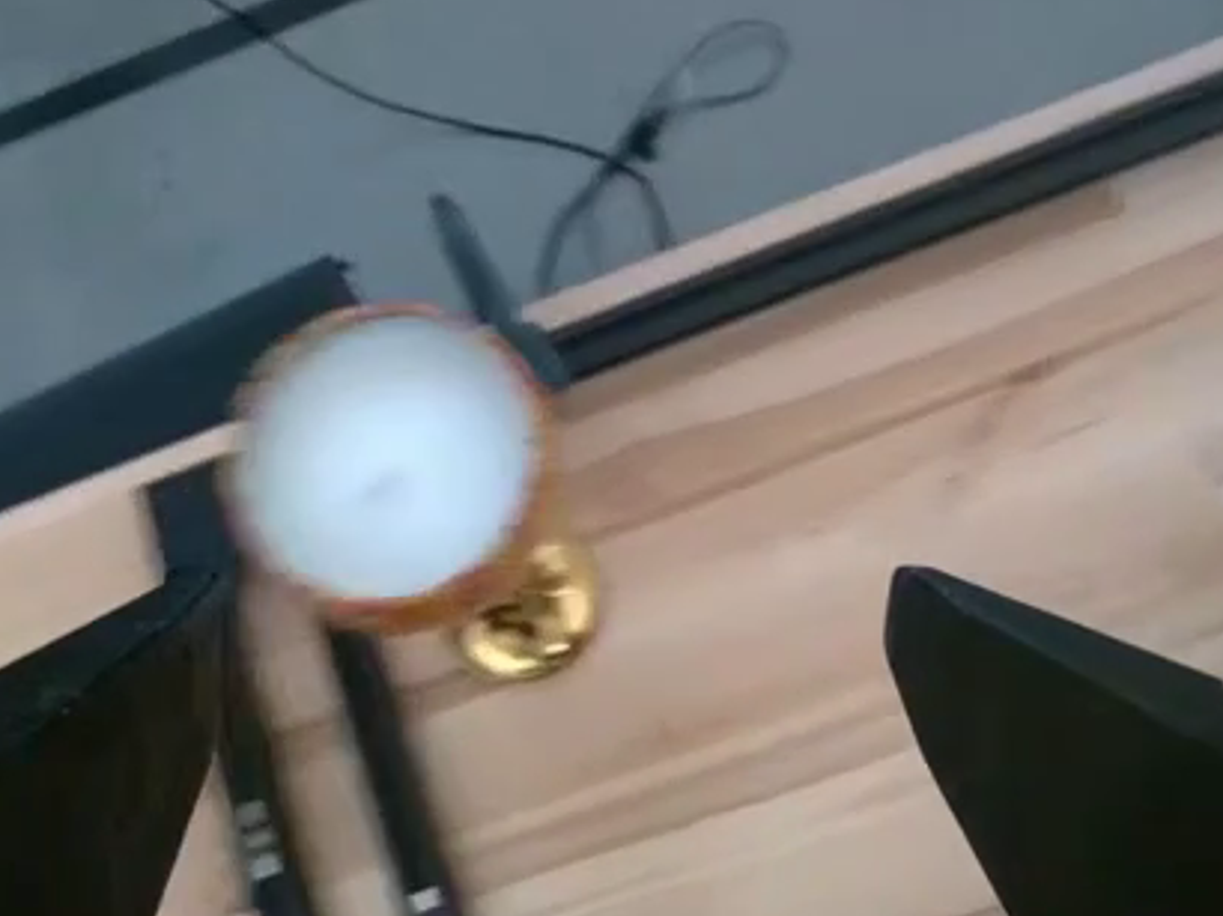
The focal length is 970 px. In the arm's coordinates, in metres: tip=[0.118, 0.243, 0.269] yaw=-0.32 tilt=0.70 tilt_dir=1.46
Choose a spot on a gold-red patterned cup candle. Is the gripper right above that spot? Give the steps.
Gold-red patterned cup candle: at (392, 496)
Spot straight below the gripper: (634, 735)
Offset right in the image ≈ -0.037 m
Offset up in the image ≈ 0.033 m
Image right, in the arm's axes = (cos(yaw), sin(yaw)) = (cos(-0.32), sin(-0.32)) = (0.949, -0.315)
Image up, in the arm's axes = (-sin(yaw), cos(yaw)) = (0.315, 0.949)
Move = offset right * image right + offset up * image up = -0.037 * (0.949, -0.315) + 0.033 * (0.315, 0.949) = (-0.025, 0.043) m
Target = tip + move = (0.118, 0.243) + (-0.025, 0.043) = (0.093, 0.286) m
Distance to move = sqrt((-0.025)^2 + 0.043^2) = 0.050 m
Lined up (within 0.02 m)? 0.050 >= 0.02, so no
